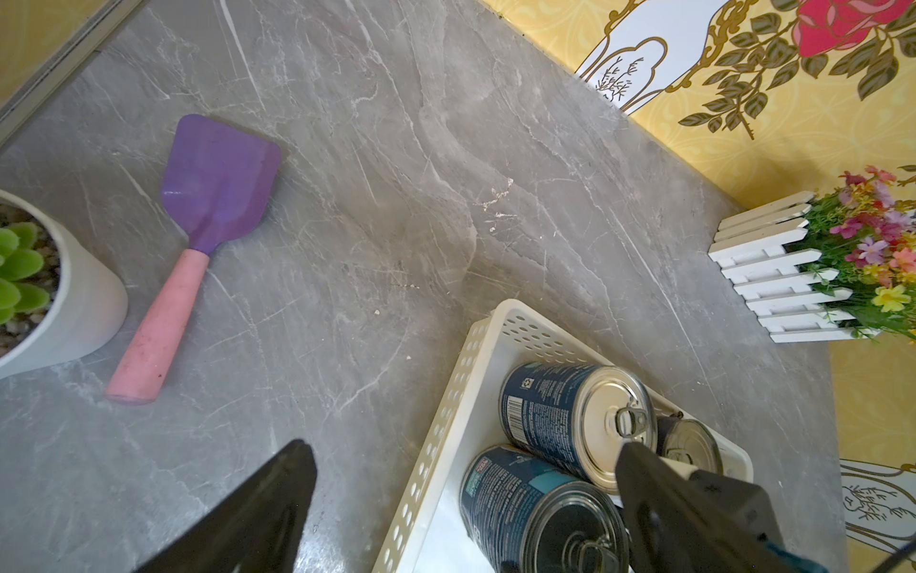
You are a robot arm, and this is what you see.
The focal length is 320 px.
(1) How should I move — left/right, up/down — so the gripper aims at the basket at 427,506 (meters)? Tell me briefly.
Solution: 0.022 meters left and 0.132 meters down in the gripper frame.
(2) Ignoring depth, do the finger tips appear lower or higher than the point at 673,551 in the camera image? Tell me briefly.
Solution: In the camera image, the finger tips appear higher than the point at 673,551.
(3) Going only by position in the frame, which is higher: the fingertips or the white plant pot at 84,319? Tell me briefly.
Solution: The white plant pot at 84,319 is higher in the frame.
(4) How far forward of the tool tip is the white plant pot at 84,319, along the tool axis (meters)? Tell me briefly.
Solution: About 0.088 meters, forward only.
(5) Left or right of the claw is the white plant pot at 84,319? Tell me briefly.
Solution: The answer is left.
